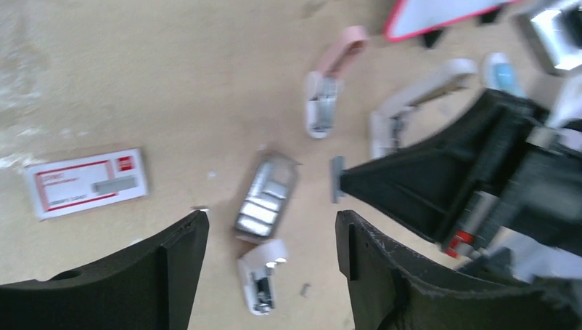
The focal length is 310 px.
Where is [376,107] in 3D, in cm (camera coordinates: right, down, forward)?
(10.3, -6.8, 37.2)

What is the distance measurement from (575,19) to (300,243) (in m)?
0.269

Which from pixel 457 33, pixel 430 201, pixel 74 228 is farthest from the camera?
pixel 457 33

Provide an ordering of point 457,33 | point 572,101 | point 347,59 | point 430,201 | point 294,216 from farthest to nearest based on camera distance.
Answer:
point 457,33
point 294,216
point 347,59
point 430,201
point 572,101

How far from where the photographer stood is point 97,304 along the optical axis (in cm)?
6.2

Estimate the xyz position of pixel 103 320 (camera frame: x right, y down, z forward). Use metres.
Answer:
(-0.039, 0.032, 0.064)

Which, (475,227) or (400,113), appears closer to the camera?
(475,227)

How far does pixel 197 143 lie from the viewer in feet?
0.882

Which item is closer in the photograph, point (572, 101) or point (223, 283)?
point (572, 101)

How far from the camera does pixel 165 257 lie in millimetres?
96

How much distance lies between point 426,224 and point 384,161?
5.1 centimetres

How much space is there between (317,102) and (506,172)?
0.592 ft

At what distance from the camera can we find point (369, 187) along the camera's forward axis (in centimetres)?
22.6

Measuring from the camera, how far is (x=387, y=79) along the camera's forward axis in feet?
1.237

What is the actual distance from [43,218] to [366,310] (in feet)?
0.710

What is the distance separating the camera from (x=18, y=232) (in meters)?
0.212

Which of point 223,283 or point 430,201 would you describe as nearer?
point 430,201

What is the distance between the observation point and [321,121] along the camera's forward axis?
12.53 inches

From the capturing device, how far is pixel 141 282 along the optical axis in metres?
0.080

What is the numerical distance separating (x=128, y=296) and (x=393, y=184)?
0.182 meters

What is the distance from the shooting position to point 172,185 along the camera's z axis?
0.856 feet

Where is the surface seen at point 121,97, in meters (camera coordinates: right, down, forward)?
(-0.130, -0.051, 0.238)

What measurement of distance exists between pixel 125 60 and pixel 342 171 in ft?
0.611
